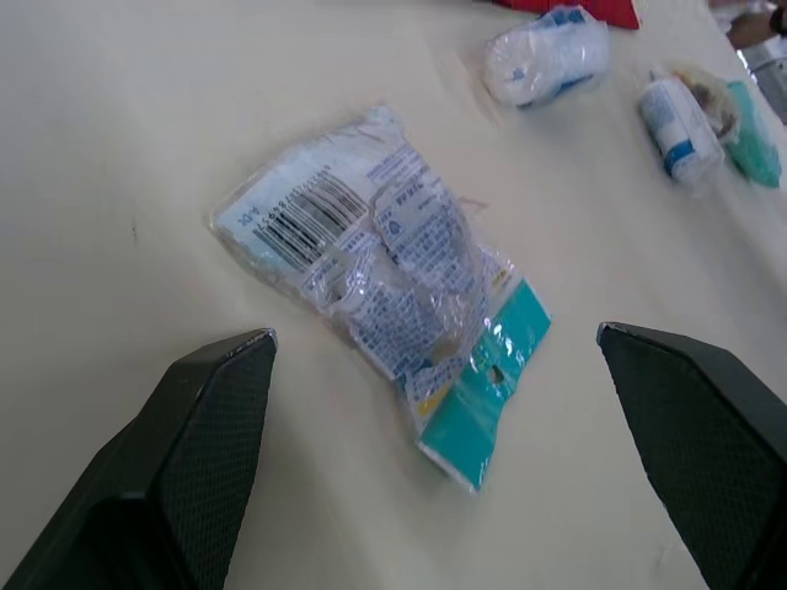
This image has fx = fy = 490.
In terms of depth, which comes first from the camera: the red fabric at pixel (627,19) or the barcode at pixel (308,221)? the barcode
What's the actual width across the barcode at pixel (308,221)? approximately 1.5 centimetres
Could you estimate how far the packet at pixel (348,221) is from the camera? approximately 12.0 centimetres
